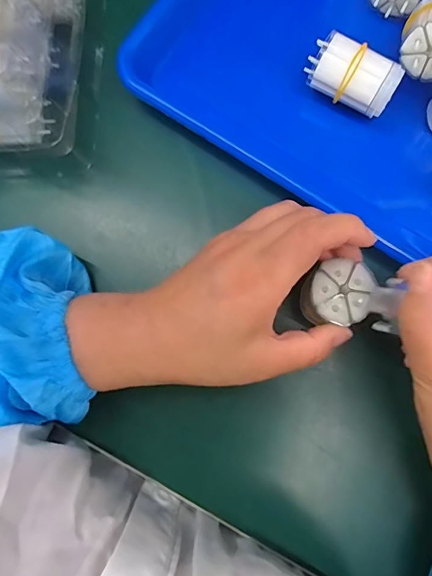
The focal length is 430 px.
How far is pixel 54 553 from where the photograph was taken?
0.194 meters

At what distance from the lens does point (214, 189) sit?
12.93 inches

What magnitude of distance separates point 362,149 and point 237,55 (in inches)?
5.02

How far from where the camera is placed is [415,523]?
287mm

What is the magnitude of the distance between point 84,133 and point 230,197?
124 mm

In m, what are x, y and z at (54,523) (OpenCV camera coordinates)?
(-0.071, 0.103, 0.203)

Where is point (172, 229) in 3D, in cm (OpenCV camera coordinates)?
(-3.2, -4.4, 31.8)

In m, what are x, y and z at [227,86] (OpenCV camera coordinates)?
(0.010, -0.163, 0.334)

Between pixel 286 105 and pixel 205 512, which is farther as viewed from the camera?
pixel 286 105

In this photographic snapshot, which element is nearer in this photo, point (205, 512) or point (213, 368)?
point (213, 368)

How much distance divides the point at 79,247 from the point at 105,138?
88 millimetres

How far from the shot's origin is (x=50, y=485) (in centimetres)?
21.4

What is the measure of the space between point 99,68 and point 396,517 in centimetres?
39.6

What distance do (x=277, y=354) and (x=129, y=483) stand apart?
0.128m

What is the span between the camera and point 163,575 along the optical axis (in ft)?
0.691

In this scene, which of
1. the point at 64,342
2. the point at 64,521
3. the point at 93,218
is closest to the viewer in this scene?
the point at 64,521

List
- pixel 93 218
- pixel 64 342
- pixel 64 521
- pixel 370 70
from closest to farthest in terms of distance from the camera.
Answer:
pixel 64 521 < pixel 64 342 < pixel 370 70 < pixel 93 218

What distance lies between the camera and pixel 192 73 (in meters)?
0.327

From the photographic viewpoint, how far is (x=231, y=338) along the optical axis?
0.731 feet

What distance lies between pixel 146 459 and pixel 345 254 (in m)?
0.192

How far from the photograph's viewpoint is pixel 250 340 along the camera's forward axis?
0.227 meters

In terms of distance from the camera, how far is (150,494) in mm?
281

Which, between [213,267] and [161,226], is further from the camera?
[161,226]
